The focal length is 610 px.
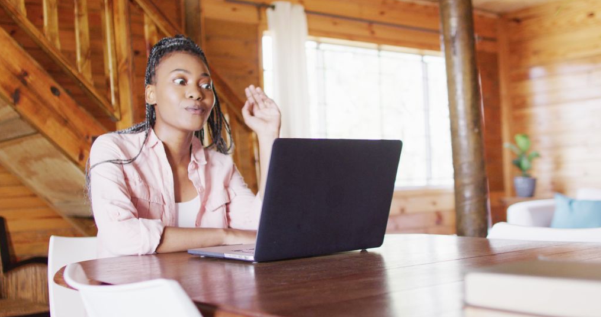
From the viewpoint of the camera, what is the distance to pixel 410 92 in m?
6.05

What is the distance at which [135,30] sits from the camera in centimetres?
430

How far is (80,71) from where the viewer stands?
9.12 feet

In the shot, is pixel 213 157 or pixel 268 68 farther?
pixel 268 68

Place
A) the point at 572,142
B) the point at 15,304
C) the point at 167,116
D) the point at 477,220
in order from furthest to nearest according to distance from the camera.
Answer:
1. the point at 572,142
2. the point at 477,220
3. the point at 15,304
4. the point at 167,116

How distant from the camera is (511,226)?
66.6 inches

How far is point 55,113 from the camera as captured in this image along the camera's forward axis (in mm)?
2583

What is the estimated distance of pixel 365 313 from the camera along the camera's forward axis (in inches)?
24.8

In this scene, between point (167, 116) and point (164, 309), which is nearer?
point (164, 309)

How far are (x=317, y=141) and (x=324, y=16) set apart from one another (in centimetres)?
429

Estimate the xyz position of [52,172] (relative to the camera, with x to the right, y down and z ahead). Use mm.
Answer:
(-1204, 70, 2956)

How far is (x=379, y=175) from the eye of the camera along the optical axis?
1.28 meters

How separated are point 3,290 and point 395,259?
2.85 meters

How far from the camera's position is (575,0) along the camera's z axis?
6046 mm

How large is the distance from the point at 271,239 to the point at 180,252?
37 cm

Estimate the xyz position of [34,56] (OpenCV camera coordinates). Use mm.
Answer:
(-1654, -634, 3778)

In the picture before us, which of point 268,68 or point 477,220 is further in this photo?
point 268,68

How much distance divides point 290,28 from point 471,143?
1946mm

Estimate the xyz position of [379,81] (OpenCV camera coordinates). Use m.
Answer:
(0.75, -0.73, 5.80)

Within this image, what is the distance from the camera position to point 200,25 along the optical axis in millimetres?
4513

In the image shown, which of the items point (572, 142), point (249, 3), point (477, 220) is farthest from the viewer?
point (572, 142)

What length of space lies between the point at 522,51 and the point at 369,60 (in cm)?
193

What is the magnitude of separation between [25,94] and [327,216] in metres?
1.79
